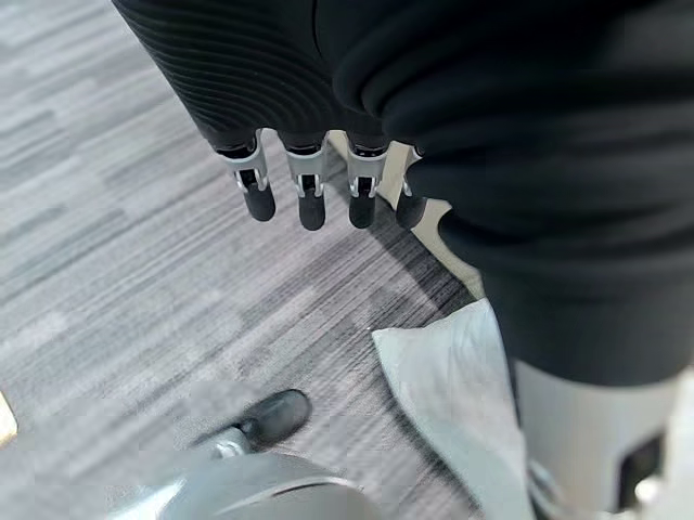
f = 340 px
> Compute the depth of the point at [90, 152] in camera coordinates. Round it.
67 cm
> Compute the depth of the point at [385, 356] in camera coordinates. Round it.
58 cm
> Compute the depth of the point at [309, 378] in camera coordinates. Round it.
58 cm
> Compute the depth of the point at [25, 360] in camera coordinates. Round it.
55 cm
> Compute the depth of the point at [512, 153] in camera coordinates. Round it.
5 cm
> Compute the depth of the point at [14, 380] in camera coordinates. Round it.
54 cm
